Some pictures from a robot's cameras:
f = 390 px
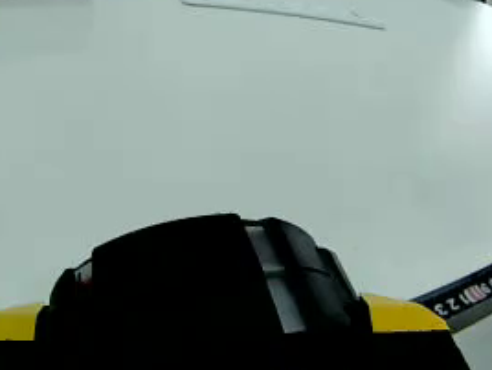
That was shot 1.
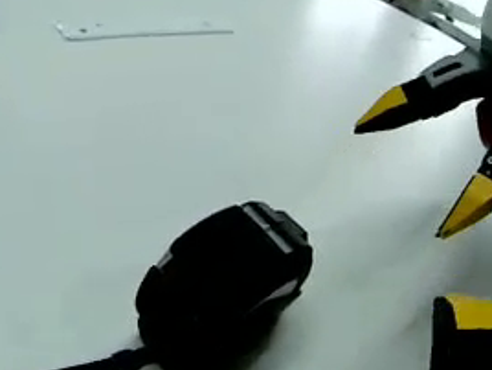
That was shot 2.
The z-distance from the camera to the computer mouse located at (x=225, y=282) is 0.158 meters.
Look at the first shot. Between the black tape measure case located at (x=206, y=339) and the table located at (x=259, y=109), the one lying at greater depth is the table.
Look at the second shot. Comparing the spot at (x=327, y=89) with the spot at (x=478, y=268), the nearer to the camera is the spot at (x=478, y=268).
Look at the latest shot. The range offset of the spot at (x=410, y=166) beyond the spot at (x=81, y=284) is 0.231 meters.
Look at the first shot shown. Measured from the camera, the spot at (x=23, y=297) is 0.142 meters away.
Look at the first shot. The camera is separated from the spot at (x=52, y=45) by 0.285 meters.
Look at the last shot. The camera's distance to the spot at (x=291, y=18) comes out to 0.832 meters.
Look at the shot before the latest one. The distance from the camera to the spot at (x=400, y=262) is 0.206 meters.
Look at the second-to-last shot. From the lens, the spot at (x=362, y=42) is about 0.444 meters away.
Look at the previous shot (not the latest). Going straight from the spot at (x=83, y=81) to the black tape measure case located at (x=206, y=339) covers 0.243 meters.
